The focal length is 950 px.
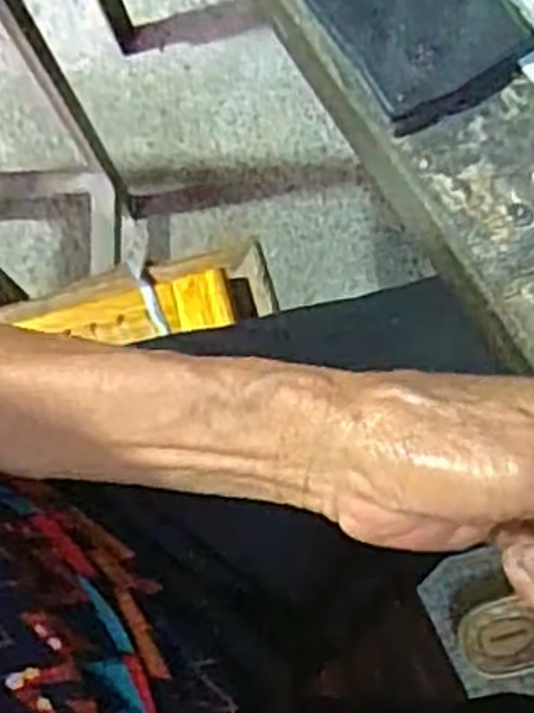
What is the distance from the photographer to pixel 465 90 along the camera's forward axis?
316 mm

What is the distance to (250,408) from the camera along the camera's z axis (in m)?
0.259

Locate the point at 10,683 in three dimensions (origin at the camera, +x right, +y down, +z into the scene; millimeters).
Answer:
(-69, 90, 265)

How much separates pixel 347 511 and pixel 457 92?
0.148 m

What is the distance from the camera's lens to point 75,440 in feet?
0.941

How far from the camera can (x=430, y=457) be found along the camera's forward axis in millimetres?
232

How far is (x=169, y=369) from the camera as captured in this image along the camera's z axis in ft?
0.891

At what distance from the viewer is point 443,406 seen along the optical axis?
23.5cm

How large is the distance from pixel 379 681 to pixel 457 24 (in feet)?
0.959

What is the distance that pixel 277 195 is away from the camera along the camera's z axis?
3.501 ft

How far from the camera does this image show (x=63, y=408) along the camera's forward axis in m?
0.281

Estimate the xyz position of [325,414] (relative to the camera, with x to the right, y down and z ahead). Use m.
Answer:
(0.016, 0.016, 0.248)

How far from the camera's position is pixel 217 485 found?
0.282m

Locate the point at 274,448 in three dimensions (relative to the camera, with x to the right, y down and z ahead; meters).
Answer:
(0.003, 0.026, 0.260)
